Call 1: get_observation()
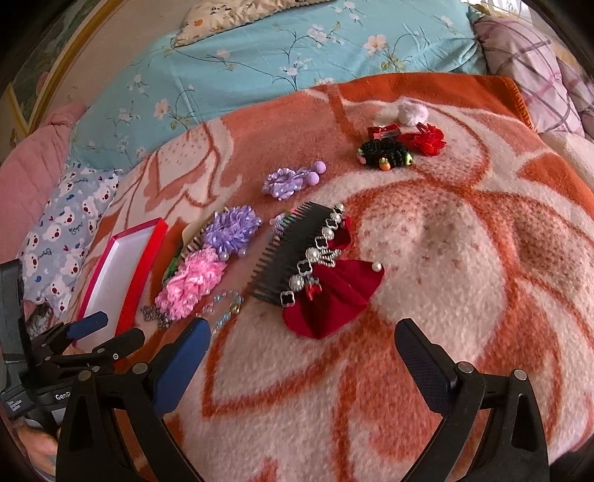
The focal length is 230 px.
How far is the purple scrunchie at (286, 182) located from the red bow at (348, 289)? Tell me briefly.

That's roughly 181 mm.

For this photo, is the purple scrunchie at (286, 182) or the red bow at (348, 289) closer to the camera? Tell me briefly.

The red bow sits closer.

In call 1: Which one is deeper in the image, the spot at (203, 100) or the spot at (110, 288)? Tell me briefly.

The spot at (203, 100) is more distant.

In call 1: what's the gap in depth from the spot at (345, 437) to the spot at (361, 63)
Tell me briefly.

The spot at (361, 63) is farther by 279 mm.

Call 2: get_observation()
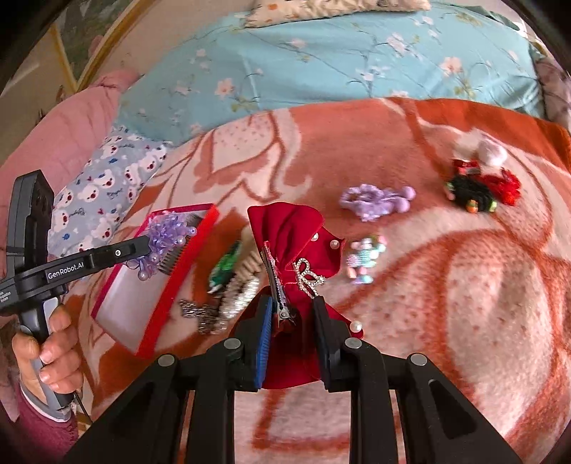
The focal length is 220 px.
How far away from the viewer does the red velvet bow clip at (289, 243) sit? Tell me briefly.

About 140 mm from the camera.

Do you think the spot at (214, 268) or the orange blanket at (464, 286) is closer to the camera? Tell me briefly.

I'd say the orange blanket at (464, 286).

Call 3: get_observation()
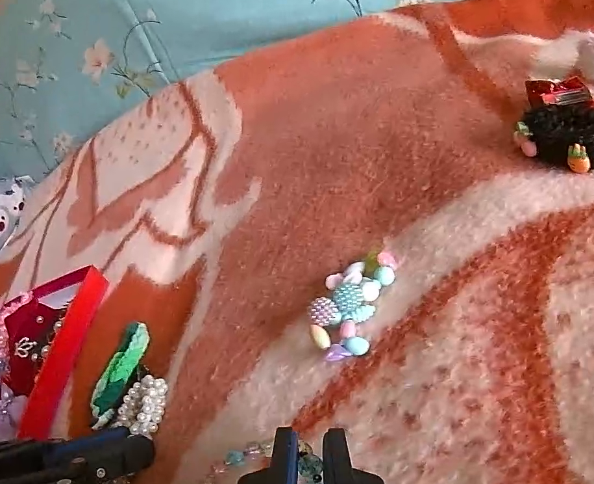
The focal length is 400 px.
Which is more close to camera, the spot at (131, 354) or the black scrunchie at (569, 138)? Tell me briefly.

Closer: the black scrunchie at (569, 138)

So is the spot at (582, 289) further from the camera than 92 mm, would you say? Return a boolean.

True

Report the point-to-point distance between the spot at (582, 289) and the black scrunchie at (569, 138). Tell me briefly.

Around 93 mm, point to point.

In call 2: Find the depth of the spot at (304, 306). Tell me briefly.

It's roughly 115 mm from the lens.

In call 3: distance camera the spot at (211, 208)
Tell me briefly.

Looks like 387 mm.

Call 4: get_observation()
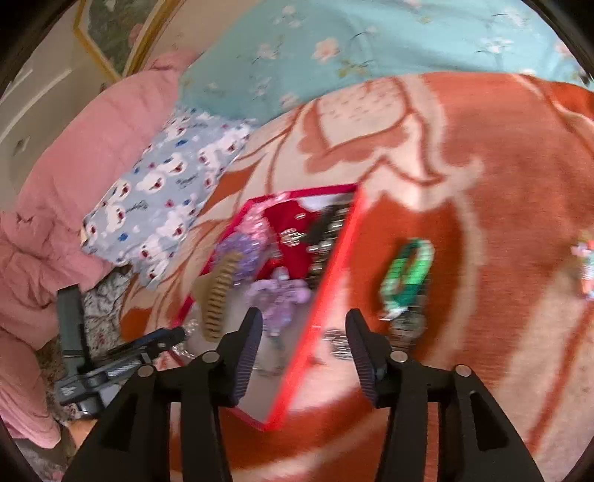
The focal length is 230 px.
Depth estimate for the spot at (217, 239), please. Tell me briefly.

Depth: 420 mm.

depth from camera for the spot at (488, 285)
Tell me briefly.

It's about 144 mm away.

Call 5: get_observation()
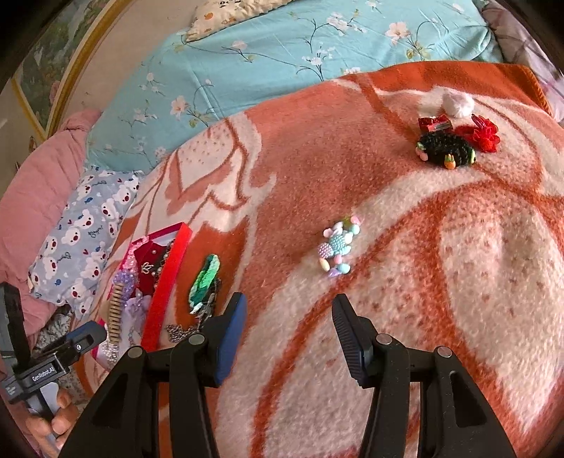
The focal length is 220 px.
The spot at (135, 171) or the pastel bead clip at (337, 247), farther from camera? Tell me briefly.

The spot at (135, 171) lies farther out.

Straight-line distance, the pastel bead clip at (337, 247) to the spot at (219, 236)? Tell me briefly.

Best guess: 222 mm.

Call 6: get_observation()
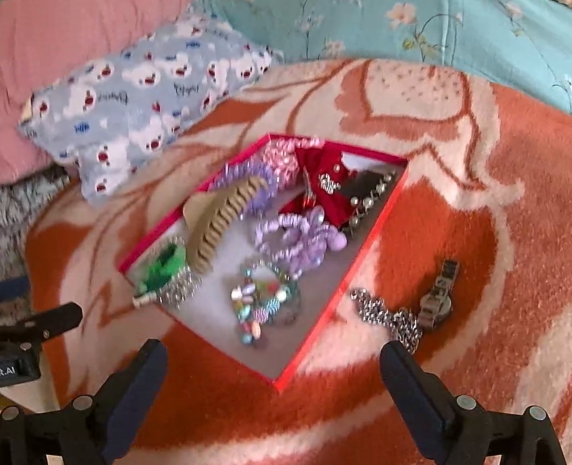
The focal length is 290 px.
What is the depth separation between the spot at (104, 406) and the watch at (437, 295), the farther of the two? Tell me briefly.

Around 165 mm, I think.

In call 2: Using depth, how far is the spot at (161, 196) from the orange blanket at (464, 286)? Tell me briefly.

Around 681 mm.

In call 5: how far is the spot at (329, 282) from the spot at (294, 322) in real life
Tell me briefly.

About 45 mm apart.

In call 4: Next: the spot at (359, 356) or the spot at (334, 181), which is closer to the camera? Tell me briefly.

The spot at (359, 356) is closest.

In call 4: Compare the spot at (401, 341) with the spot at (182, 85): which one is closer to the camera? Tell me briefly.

The spot at (401, 341) is closest.

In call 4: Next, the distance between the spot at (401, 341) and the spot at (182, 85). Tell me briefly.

Best guess: 901 mm.

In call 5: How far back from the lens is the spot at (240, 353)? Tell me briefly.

That's 172 mm.

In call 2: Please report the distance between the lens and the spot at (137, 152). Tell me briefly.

The spot at (137, 152) sits about 571 mm away.

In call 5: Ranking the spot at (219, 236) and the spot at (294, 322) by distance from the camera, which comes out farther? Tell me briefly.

I'd go with the spot at (219, 236).

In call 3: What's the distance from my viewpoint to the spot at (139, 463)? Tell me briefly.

It's roughly 176 mm from the lens.

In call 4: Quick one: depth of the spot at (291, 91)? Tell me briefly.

462 mm or so.

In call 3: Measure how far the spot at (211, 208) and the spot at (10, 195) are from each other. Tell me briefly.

Looks like 564 mm.

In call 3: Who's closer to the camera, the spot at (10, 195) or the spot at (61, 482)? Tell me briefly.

Closer: the spot at (61, 482)

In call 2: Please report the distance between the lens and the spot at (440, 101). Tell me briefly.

Depth: 318 mm.

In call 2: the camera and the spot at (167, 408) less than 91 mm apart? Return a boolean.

True

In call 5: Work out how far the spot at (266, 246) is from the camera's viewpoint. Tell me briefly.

Estimated at 258 mm.

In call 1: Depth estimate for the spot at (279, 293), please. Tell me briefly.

About 180 mm.

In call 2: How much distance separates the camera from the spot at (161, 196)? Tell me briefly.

Roughly 542 mm from the viewpoint.

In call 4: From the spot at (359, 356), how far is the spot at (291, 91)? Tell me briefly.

It's about 586 mm.

